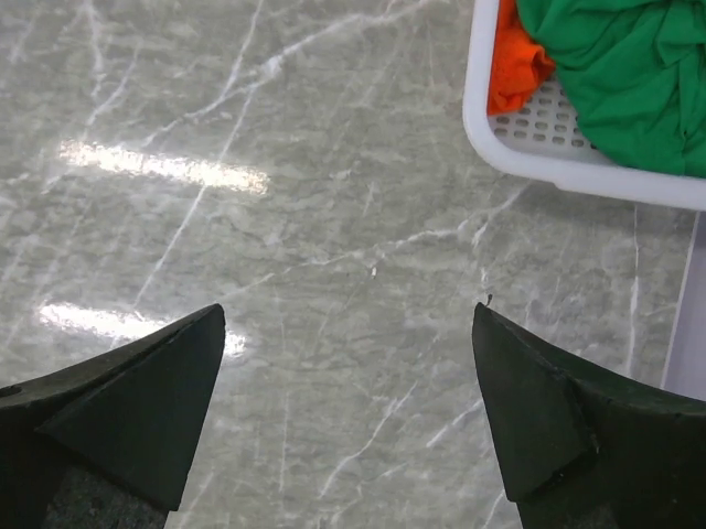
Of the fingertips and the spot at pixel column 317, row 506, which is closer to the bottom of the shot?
the spot at pixel column 317, row 506
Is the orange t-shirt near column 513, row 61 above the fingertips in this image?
yes
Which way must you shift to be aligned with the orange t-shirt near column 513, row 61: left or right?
right
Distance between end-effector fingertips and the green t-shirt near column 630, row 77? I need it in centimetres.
about 29.9 cm
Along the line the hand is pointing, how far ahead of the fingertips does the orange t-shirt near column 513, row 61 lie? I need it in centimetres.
about 21.7 cm
